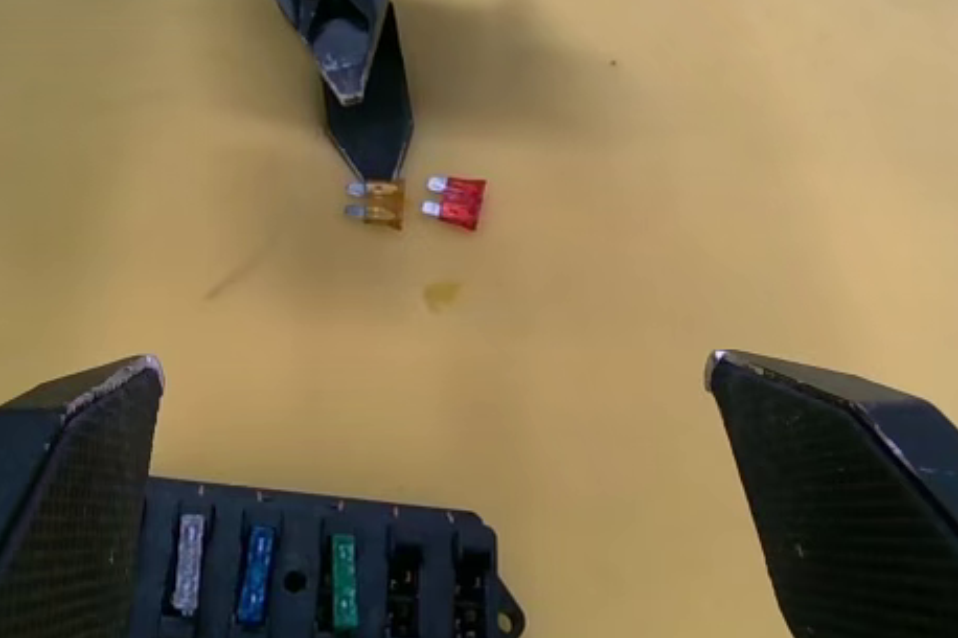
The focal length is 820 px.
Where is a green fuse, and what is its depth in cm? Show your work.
Position in the image: (344, 544)
Edges: (344, 536), (344, 632)
Apparent size = 632 - 536 = 96 px
True size: about 2.0 cm
Distance from the camera = focal length * true size / apparent size = 820 * 2.0 / 96 = 17.1 cm
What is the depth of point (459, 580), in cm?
18.0
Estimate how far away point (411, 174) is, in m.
0.261
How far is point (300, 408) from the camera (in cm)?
22.2
